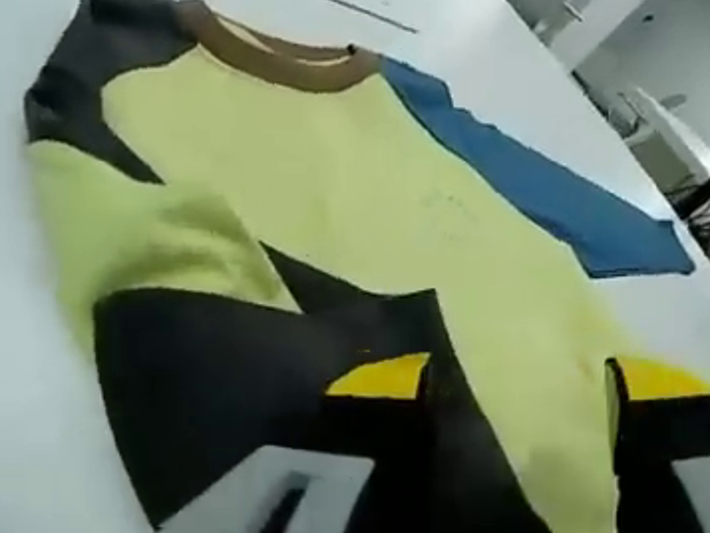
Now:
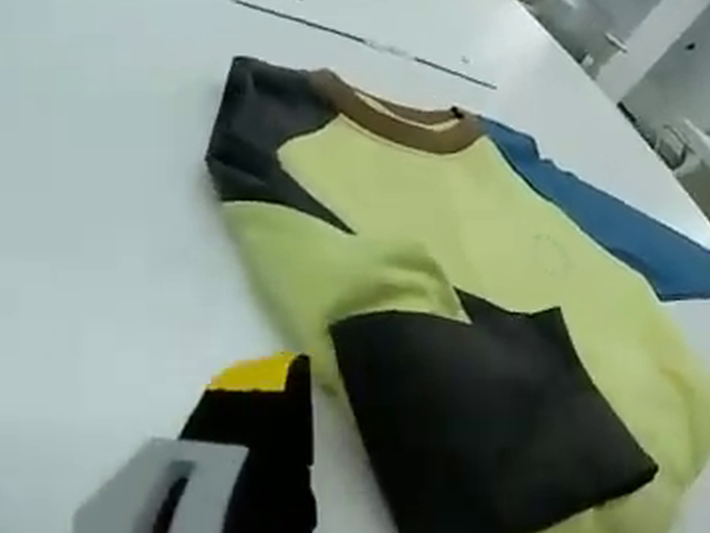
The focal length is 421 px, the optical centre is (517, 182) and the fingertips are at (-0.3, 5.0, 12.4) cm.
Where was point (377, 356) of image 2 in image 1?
[138, 351]
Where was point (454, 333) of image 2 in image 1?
[262, 322]
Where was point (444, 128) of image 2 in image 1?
[329, 65]
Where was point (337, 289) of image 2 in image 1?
[105, 255]
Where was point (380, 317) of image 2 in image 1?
[148, 296]
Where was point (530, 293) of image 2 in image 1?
[412, 266]
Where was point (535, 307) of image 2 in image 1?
[404, 288]
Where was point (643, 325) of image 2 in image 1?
[563, 308]
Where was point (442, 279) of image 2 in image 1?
[248, 244]
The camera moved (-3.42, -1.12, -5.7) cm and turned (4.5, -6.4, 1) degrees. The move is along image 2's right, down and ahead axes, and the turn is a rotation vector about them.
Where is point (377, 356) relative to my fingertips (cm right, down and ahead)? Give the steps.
Same point in image 1: (138, 351)
Lens distortion: too large to triangulate
Estimated depth ≈ 12.2 cm
Right of the camera ≈ -4.5 cm
Down from the camera ≈ 5.6 cm
Offset = (right, down, depth) - fingertips = (-4.5, 5.6, 12.2) - (-0.3, 5.0, 12.4) = (-4.2, 0.6, -0.2) cm
If I closed now, would that point be between the fingertips? maybe
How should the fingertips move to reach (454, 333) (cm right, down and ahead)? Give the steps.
Same point in image 1: (262, 322)
Lens distortion: too large to triangulate
Estimated depth ≈ 14.8 cm
Right of the camera ≈ -2.3 cm
Down from the camera ≈ 5.6 cm
Offset = (right, down, depth) - fingertips = (-2.3, 5.6, 14.8) - (-0.3, 5.0, 12.4) = (-2.0, 0.6, 2.4) cm
If I closed now, would that point be between the fingertips? no
